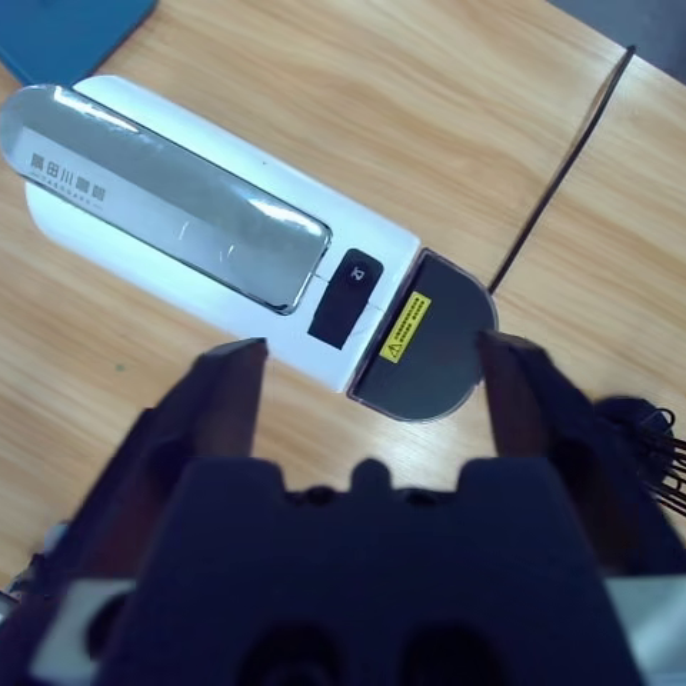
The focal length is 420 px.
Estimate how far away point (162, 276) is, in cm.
21.7
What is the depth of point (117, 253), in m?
0.22
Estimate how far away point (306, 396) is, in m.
0.43
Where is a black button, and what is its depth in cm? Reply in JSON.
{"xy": [356, 277], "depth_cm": 20.5}
